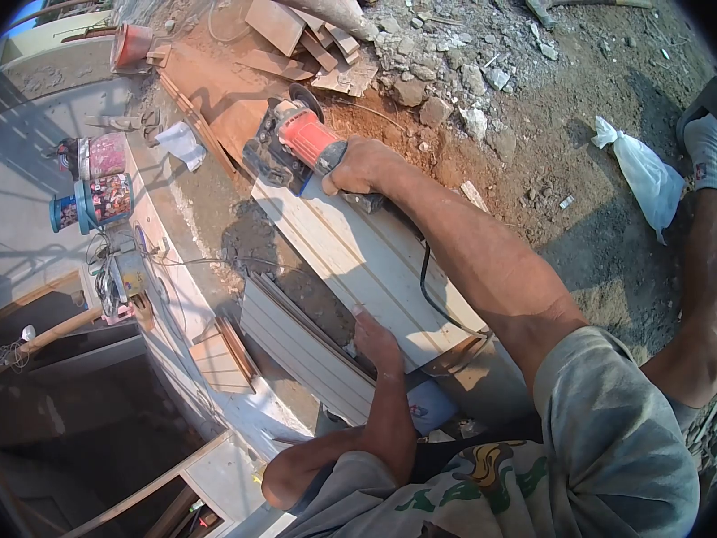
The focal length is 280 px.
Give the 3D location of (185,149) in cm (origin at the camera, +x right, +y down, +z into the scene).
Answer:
(-69.4, -48.5, 87.4)

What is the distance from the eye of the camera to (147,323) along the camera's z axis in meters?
1.568

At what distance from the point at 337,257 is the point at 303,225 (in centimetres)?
9.4

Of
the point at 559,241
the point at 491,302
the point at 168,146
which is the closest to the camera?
the point at 491,302

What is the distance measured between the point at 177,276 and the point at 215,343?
0.419 meters

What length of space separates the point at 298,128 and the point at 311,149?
0.145ft

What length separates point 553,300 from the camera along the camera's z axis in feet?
0.588

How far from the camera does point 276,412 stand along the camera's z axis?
857mm

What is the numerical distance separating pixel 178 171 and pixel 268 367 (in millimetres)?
949

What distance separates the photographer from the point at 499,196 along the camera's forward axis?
42.5cm

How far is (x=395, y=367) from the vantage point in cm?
43.5

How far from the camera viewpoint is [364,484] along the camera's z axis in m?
0.254

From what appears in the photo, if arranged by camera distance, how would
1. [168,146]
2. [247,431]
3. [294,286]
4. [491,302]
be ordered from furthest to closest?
[247,431] > [168,146] > [294,286] > [491,302]

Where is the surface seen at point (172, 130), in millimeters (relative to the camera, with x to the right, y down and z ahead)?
(-787, -597, 869)

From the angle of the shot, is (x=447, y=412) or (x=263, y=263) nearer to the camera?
(x=447, y=412)

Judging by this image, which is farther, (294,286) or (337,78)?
(294,286)

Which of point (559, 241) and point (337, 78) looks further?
point (337, 78)

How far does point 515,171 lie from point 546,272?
0.945 feet

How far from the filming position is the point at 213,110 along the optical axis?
22.43 inches

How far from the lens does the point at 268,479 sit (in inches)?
13.35

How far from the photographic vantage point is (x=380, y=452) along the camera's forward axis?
0.335m

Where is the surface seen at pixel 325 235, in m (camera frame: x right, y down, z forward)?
(-0.058, -0.060, 0.489)

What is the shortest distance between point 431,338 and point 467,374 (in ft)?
0.321
